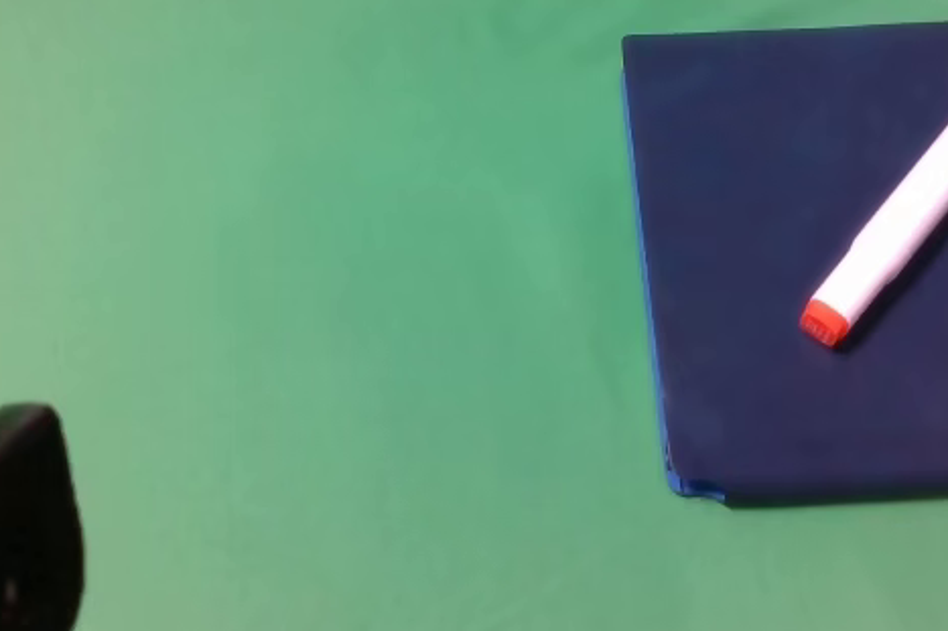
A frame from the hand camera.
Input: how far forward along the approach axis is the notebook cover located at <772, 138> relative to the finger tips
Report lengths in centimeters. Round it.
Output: Along where the gripper points, the separation between its tips and the notebook cover located at <772, 138> is 27 cm.
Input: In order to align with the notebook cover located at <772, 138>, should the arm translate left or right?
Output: In the photo, the notebook cover located at <772, 138> is found to the right of the gripper.
